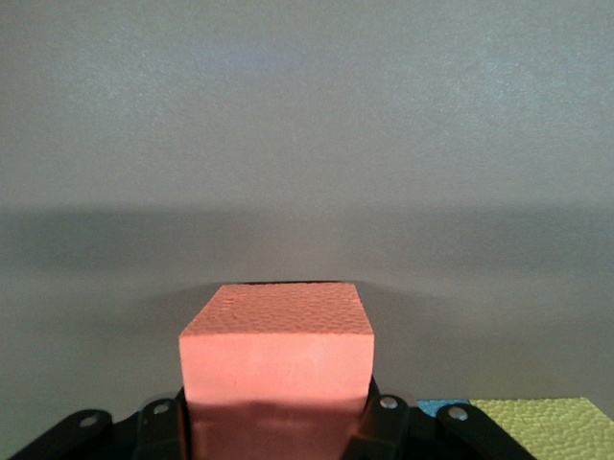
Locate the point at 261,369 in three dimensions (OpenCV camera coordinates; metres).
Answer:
(-0.014, 0.041, 0.109)

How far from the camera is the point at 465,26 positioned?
15.2 centimetres

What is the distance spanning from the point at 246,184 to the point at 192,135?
32mm

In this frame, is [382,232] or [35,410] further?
[35,410]

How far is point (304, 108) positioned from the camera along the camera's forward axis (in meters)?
0.160

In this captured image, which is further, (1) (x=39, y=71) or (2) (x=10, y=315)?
(2) (x=10, y=315)

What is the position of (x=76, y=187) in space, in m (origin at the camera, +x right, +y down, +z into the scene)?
(-0.107, -0.020, 0.169)

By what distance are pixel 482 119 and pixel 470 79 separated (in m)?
0.018

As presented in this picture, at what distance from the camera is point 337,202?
169 millimetres

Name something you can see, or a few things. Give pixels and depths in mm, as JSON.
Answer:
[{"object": "orange block", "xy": [276, 359], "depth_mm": 108}]

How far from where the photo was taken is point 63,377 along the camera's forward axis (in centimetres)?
19.3

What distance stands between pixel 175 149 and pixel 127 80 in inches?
1.37

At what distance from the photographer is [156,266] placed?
0.588 ft

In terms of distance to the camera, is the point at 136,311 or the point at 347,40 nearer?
the point at 347,40

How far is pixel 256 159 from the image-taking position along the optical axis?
0.165 metres

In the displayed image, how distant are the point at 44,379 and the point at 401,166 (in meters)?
0.211

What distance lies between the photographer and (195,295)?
0.594 feet

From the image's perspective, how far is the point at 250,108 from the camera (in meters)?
0.160
